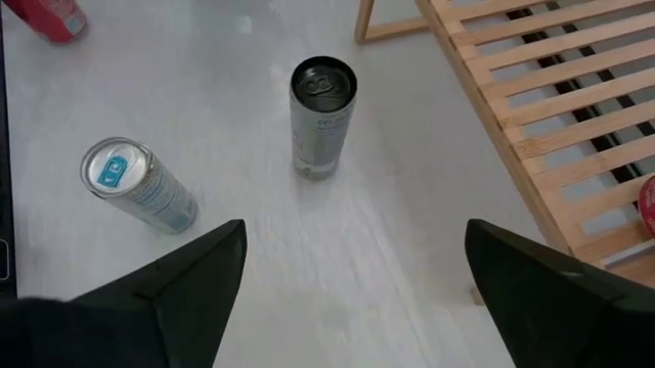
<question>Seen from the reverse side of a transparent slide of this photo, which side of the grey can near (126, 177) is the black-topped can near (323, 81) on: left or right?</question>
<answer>left</answer>
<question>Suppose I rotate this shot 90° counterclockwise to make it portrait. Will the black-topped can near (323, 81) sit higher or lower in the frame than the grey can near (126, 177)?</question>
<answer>higher</answer>
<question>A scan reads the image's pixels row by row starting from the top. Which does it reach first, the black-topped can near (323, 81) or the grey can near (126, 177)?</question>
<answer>the black-topped can</answer>
